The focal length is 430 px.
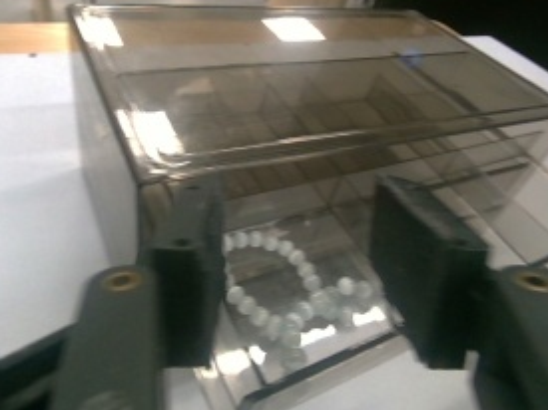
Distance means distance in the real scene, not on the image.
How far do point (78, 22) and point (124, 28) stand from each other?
2.0 cm

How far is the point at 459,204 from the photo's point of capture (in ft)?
0.745

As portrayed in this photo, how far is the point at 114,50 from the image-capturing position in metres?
0.181

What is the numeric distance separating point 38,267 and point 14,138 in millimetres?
110

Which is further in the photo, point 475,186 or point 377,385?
point 475,186

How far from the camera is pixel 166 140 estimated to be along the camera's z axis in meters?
0.144

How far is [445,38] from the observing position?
0.273 meters

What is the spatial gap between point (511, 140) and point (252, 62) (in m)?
0.137

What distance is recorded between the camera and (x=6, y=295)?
0.655ft

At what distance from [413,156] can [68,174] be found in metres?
0.201

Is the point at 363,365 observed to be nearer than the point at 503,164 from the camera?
Yes

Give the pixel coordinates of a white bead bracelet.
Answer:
[285,289]

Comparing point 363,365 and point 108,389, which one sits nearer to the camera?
point 108,389

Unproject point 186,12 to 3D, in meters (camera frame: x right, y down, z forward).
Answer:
(-0.046, -0.100, 0.222)

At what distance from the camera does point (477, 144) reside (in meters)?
0.215

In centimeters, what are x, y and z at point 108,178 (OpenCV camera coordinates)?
(-6.7, -1.1, 17.2)

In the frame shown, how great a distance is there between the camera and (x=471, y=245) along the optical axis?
7.9cm

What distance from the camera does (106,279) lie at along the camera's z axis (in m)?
0.073
